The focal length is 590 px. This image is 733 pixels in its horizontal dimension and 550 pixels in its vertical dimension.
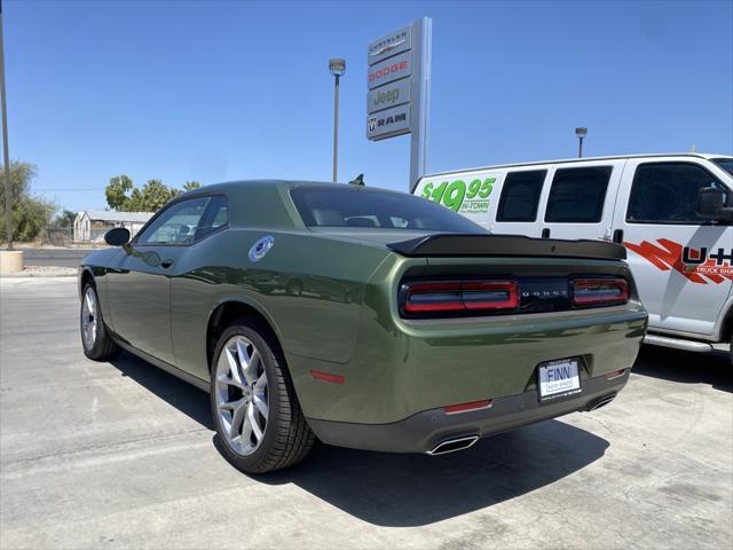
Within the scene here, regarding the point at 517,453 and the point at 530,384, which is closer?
the point at 530,384

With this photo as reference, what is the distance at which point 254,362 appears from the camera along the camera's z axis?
293 centimetres

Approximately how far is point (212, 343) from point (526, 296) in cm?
180

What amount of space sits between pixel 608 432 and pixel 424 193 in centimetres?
516

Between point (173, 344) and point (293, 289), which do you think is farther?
point (173, 344)

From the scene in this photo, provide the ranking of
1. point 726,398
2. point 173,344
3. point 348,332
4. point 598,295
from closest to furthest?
1. point 348,332
2. point 598,295
3. point 173,344
4. point 726,398

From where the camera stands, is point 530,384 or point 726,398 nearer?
point 530,384

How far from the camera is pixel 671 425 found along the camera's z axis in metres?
4.14

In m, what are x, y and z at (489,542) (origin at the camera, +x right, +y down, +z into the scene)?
(0.51, 1.11, 2.44)

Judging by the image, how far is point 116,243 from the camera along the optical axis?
4.74 metres

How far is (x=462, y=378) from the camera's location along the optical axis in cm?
233

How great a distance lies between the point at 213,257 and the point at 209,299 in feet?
0.80

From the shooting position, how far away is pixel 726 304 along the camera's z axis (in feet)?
16.6

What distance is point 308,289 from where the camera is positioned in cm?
256

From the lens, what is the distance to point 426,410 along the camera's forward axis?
2.28m

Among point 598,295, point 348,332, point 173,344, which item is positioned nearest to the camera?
point 348,332

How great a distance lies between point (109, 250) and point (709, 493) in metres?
4.67

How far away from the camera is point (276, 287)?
108 inches

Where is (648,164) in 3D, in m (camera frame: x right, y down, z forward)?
(2.76, -1.08, 5.72)

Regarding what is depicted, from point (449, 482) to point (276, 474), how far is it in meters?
0.90

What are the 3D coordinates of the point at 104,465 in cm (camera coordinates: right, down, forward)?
(-139, 101, 312)

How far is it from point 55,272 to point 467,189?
1416cm

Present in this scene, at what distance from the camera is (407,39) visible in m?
13.4
